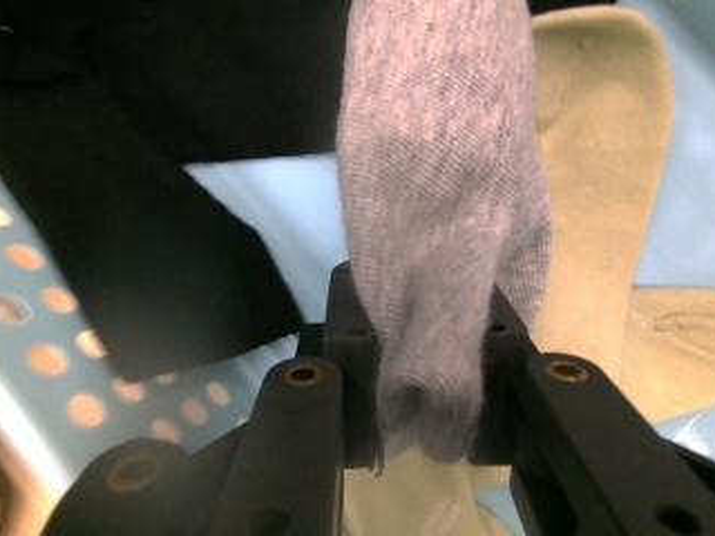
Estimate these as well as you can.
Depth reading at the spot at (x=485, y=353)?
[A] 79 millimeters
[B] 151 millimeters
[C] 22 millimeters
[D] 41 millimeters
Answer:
[A]
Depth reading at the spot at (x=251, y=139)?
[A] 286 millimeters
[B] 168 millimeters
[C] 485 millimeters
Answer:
[B]
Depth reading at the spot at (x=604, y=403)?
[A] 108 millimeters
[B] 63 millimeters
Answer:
[B]
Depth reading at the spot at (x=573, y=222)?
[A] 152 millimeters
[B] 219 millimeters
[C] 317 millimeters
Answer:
[A]
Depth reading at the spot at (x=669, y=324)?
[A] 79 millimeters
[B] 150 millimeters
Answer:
[B]
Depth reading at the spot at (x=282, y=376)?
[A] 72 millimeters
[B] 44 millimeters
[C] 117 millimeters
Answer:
[A]
